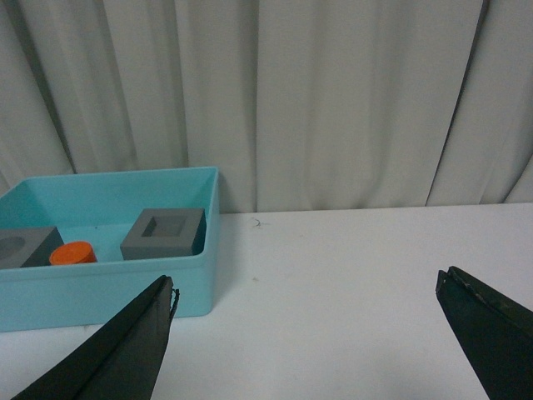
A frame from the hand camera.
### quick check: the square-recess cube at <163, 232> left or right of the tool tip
left

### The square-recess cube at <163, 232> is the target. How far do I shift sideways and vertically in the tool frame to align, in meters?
0.15 m to the left, 0.19 m down

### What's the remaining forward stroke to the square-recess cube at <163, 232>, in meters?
0.30 m

